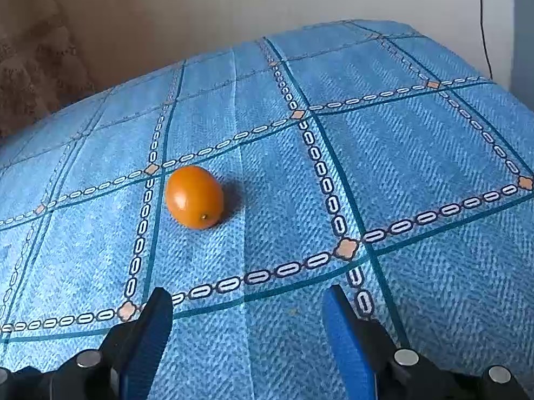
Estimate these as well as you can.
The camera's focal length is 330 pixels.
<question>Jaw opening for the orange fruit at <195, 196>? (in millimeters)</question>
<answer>35</answer>
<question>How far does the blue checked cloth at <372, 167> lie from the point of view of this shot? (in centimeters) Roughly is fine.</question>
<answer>20</answer>
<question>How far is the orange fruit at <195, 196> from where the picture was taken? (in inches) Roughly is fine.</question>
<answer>8</answer>
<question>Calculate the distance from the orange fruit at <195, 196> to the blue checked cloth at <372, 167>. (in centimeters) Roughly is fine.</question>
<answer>11</answer>
